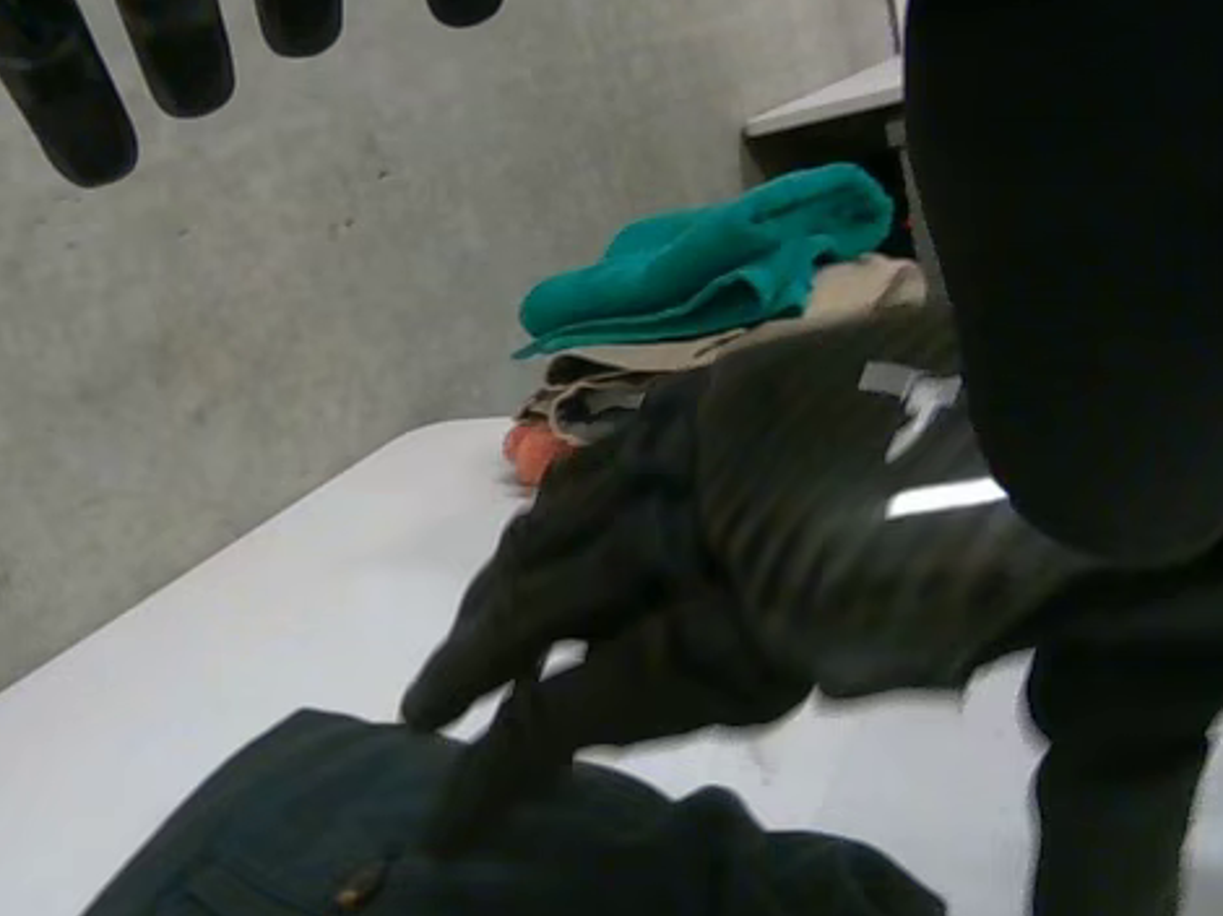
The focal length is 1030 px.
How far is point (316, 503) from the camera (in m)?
0.87
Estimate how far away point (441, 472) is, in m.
0.84
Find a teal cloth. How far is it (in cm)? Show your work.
Pixel: (724, 266)
Opposite edges: (523, 326), (891, 213)
Size in pixels = √((891 − 523)² + (326 − 213)²) = 385 px
True size ≈ 25.3 cm
Distance from the camera = focal length × true size ÷ size in pixels = 1030 × 25.3 ÷ 385 = 67.7 cm
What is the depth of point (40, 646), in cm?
70.2
